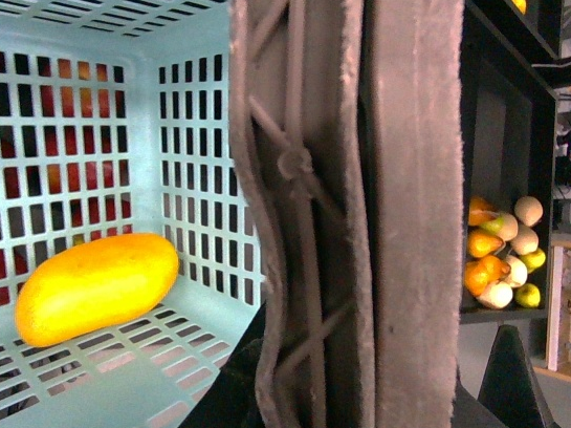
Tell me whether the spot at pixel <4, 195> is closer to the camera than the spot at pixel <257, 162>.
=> No
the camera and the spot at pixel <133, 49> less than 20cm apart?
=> No
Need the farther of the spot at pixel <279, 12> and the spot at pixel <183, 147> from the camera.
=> spot at pixel <183, 147>
